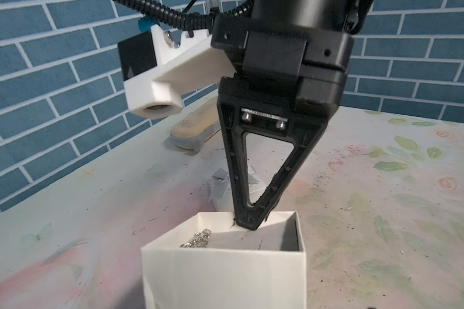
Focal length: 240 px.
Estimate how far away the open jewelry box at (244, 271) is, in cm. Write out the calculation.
Real size ~ 6.6 cm
Edges: (142, 271), (306, 271)
Apparent size = 306 - 142 = 164 px
Depth = focal length * real size / apparent size = 240 * 6.6 / 164 = 9.7 cm
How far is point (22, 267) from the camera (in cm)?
30.6
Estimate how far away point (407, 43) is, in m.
0.520
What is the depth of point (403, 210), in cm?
32.3
